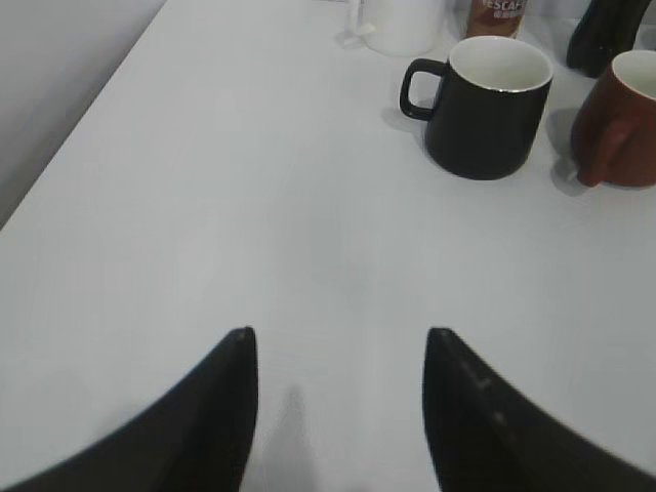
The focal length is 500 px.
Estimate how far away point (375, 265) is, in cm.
36.1
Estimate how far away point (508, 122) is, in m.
0.387
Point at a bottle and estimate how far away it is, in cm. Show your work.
Pixel: (605, 35)
Opposite edges: (581, 19), (633, 45)
Size in pixels = √((633 − 581)² + (45 − 19)²) = 58 px
Actual size ≈ 5.7 cm
Depth = focal length × actual size ÷ size in pixels = 500 × 5.7 ÷ 58 = 49.1 cm
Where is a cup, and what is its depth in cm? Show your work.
Pixel: (484, 117)
Opposite edges: (451, 171), (490, 36)
Size in pixels = √((490 − 451)² + (171 − 36)²) = 141 px
Actual size ≈ 11.6 cm
Depth = focal length × actual size ÷ size in pixels = 500 × 11.6 ÷ 141 = 41.1 cm
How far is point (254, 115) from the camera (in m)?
0.479
